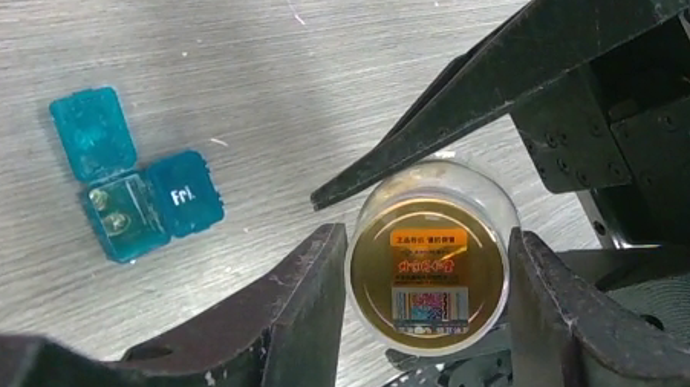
[request] How much reach is still needed along the approach axis to get level with the lid @ (91, 126) (centimeters)? Just the number.
[reply] 10.3
[request] I need to line up with the lid @ (91, 126). How far sideways (centimeters)? Just the number. Use signs: + is right.
[reply] -15.0
